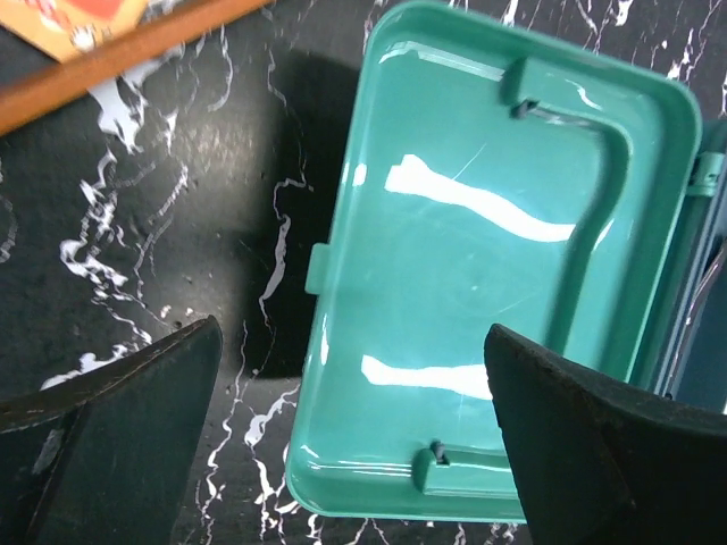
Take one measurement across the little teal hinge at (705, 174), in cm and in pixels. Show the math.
Physical span ≈ 1.9 cm
Endpoints: (700, 195), (711, 152)
Apparent span = √((711 − 700)² + (195 − 152)²) = 44 px
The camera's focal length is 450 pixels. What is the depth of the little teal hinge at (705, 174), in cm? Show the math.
Distance from the camera = focal length × physical span ÷ apparent span = 450 × 1.9 ÷ 44 = 19.4 cm
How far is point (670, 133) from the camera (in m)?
0.20
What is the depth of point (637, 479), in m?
0.07
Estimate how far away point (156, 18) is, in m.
0.19
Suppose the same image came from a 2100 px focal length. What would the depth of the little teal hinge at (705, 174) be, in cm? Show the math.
Distance from the camera = focal length × physical span ÷ apparent span = 2100 × 1.9 ÷ 44 = 90.7 cm
